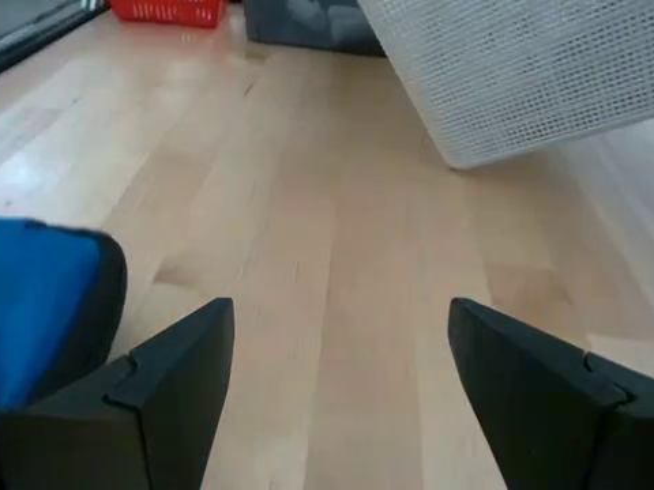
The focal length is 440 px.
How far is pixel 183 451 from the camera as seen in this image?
73 mm

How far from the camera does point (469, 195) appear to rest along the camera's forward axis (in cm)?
32.7

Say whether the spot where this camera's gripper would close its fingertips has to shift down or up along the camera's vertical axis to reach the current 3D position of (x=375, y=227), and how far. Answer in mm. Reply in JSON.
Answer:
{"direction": "up", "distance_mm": 29}

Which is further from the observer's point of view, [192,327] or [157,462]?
[192,327]

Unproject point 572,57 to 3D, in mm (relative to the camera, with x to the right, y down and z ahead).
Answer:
(145, -111, 267)

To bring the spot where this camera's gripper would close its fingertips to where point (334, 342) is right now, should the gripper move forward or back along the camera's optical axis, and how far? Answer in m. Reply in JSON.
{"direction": "forward", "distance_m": 0.113}

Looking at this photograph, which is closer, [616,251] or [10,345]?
[10,345]

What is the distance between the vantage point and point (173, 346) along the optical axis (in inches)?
3.01

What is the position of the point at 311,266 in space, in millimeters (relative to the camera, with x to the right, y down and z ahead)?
(-9, 12, 259)

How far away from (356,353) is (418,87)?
7.44 inches

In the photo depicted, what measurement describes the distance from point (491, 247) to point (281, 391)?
0.547 ft

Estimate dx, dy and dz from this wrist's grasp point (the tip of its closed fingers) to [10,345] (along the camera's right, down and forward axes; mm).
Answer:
(-116, 17, 39)

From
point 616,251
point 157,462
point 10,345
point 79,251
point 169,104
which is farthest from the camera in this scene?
point 169,104

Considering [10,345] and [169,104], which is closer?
[10,345]

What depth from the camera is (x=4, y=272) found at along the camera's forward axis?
16.6 cm

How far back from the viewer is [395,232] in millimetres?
289

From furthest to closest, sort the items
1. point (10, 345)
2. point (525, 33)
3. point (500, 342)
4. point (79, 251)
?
point (525, 33)
point (79, 251)
point (10, 345)
point (500, 342)

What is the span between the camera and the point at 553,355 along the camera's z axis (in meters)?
0.075

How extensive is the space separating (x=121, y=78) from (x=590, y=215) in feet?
1.363

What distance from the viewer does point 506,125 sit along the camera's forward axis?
0.307 m

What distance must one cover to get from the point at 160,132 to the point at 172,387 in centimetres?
31.9

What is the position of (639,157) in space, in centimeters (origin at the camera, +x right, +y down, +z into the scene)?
(26.8, -7.5, 38.9)

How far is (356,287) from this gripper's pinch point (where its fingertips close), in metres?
0.142

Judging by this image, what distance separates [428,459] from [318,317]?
0.084m

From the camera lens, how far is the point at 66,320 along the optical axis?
0.533 feet

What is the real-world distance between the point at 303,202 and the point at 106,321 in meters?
0.157

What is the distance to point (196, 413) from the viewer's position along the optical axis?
0.079 m
